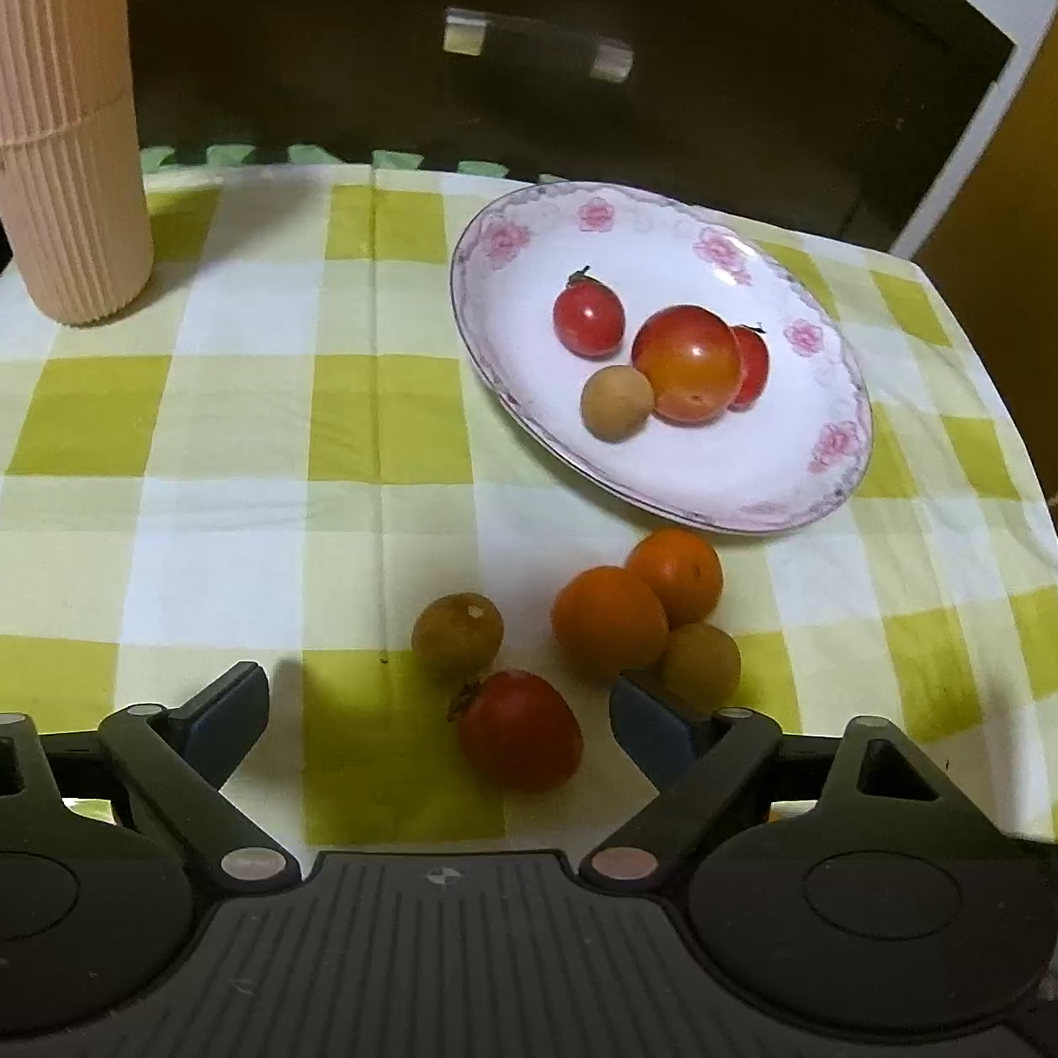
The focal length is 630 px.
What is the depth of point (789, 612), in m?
0.205
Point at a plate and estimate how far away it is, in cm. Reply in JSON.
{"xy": [773, 467], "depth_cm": 22.1}
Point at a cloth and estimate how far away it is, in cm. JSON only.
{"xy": [259, 467], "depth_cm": 19.9}
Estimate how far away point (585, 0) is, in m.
0.211
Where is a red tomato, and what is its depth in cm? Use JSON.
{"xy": [521, 736], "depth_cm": 15.0}
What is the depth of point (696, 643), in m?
0.170
